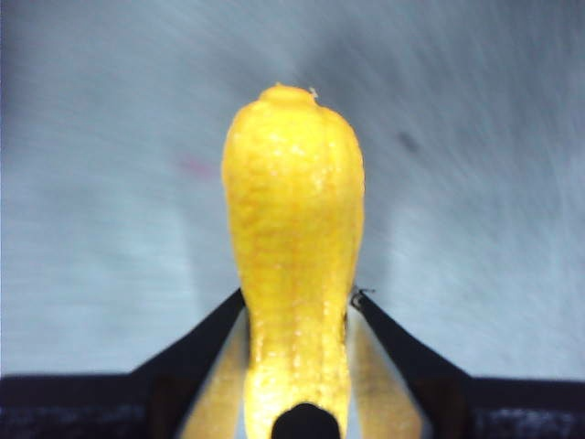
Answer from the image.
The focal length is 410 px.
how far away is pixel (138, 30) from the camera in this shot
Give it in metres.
0.190 m.
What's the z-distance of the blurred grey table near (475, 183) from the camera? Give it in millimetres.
176 mm.
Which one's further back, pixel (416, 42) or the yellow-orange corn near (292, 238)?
Pixel (416, 42).
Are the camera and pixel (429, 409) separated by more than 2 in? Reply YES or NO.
YES.
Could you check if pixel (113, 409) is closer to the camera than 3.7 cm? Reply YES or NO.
NO.
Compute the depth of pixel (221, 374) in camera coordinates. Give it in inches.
4.1 in.
